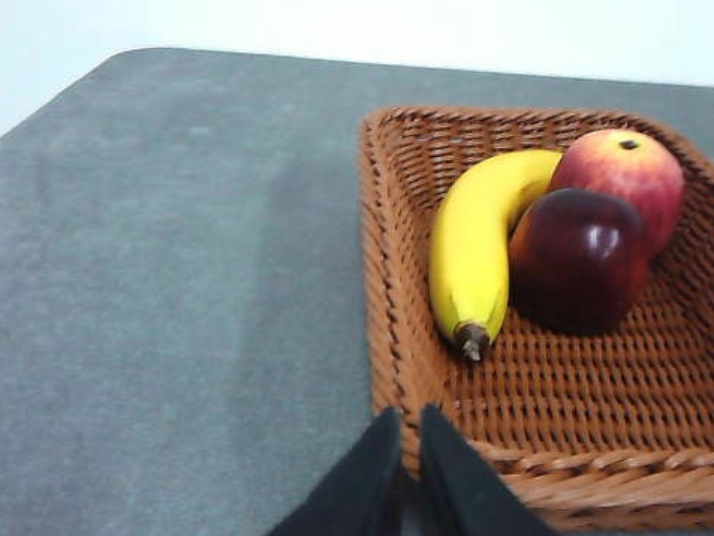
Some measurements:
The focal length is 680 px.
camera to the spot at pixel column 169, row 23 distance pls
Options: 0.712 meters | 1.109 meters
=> 0.712 meters
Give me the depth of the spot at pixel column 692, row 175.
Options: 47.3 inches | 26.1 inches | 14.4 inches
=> 14.4 inches
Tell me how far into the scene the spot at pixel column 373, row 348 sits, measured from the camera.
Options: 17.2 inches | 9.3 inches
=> 9.3 inches
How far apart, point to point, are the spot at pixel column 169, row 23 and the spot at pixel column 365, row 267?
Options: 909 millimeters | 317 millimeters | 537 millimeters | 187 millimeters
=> 537 millimeters
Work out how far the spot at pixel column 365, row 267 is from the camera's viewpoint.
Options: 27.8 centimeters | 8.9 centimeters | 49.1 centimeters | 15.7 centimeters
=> 27.8 centimeters
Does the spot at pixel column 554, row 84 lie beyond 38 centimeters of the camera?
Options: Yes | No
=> Yes
